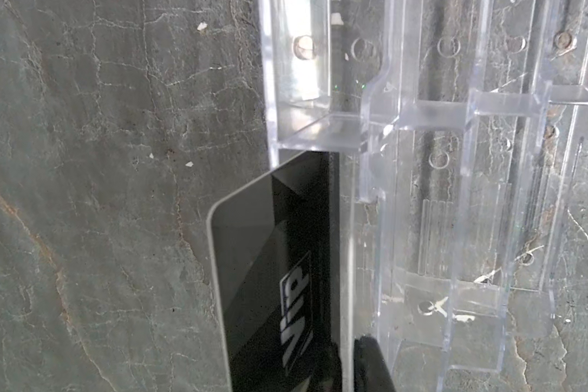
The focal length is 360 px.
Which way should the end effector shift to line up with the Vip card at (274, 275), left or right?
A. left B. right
A
